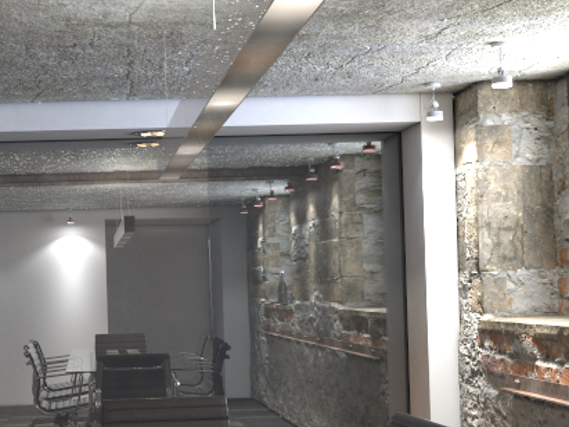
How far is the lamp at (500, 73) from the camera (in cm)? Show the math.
Endpoints: (501, 40), (502, 89)
Actual span ≈ 18.8 cm
Span in pixels = √((502 - 501)² + (89 - 40)²) = 49 px
Focal length ≈ 1230 px
Distance from the camera = focal length · actual span / span in pixels = 1230 · 18.8 / 49 = 471.9 cm
